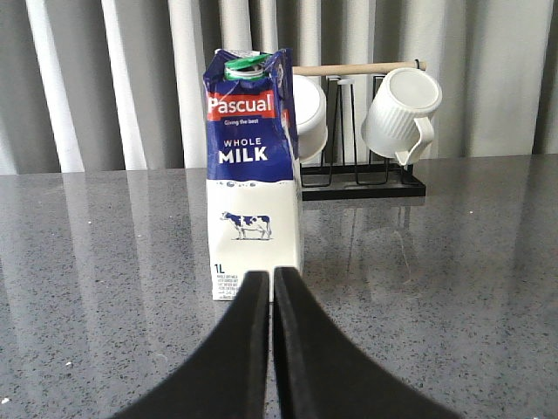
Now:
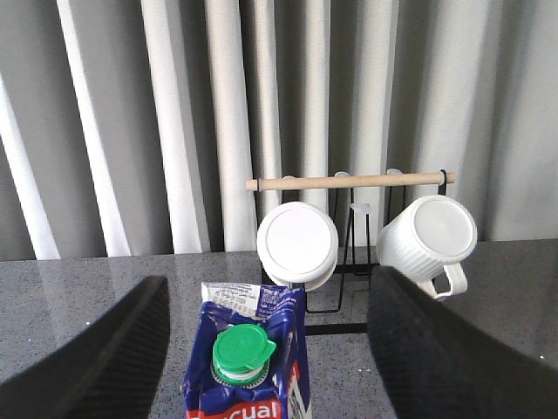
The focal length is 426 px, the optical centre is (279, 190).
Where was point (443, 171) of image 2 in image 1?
[416, 60]
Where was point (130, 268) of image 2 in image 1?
[146, 175]
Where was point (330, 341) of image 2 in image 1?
[325, 203]
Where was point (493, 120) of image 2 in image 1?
[466, 45]
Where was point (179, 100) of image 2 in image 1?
[192, 18]
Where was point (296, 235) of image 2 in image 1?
hidden
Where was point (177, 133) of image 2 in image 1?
[190, 48]
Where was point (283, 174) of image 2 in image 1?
hidden
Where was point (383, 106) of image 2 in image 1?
[367, 23]
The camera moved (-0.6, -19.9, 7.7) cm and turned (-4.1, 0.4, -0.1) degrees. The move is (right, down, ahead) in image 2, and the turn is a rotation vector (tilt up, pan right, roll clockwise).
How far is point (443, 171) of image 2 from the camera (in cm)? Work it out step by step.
Same point in image 1: (416, 60)
Lens distortion: small
Without the rotation = (416, 60) rotated by (4.1, -0.4, 0.1) degrees = (416, 26)
Shift in y = 26 − 171 = -145 px
Pixels from centre = 26 − 190 = -164 px
Depth = (focal length × move down − pixels from centre × move ahead) ÷ shift = (426 × (-19.9) − (-164) × 7.7) ÷ (-145) = (-8477.4 − (-1262.8)) ÷ (-145) = -7214.6 ÷ (-145) = 49.8 cm
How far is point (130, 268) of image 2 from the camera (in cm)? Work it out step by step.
Same point in image 1: (146, 175)
Lens distortion: small
Without the rotation = (146, 175) rotated by (4.1, -0.4, 0.1) degrees = (142, 144)
Shift in y = 144 − 268 = -124 px
Pixels from centre = 144 − 190 = -46 px
Depth = (focal length × move down − pixels from centre × move ahead) ÷ shift = (426 × (-19.9) − (-46) × 7.7) ÷ (-124) = (-8477.4 − (-354.2)) ÷ (-124) = -8123.2 ÷ (-124) = 65.5 cm
